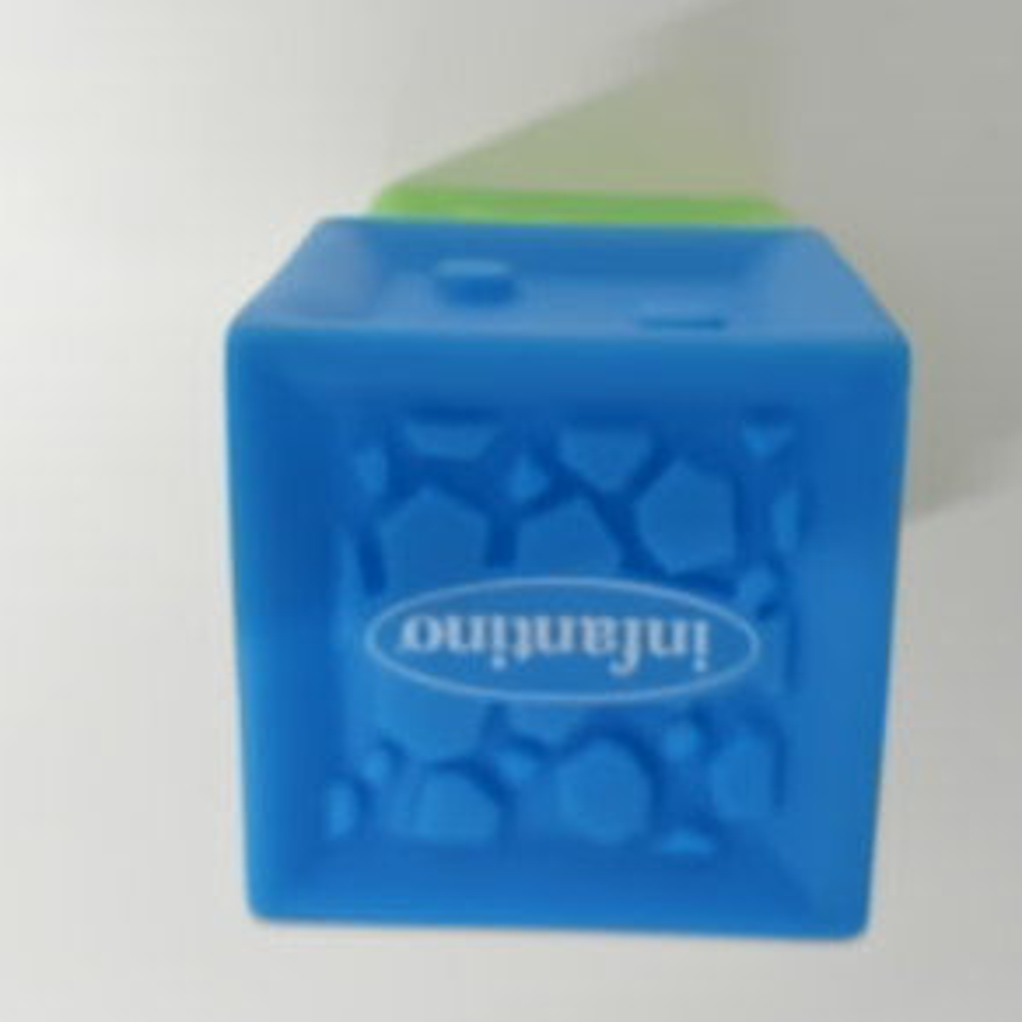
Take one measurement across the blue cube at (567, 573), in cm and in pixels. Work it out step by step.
True size ≈ 5.3 cm
Edges: (235, 562), (893, 585)
Size in the image = √((893 − 235)² + (585 − 562)²) = 658 px
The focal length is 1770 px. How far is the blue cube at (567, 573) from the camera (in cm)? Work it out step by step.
Distance = focal length × true size ÷ size in the image = 1770 × 5.3 ÷ 658 = 14.3 cm
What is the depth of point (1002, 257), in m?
0.240
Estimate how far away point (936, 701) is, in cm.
25.9
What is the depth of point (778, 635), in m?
0.145
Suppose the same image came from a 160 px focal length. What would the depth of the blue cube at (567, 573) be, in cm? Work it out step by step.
Distance = focal length × true size ÷ size in the image = 160 × 5.3 ÷ 658 = 1.3 cm
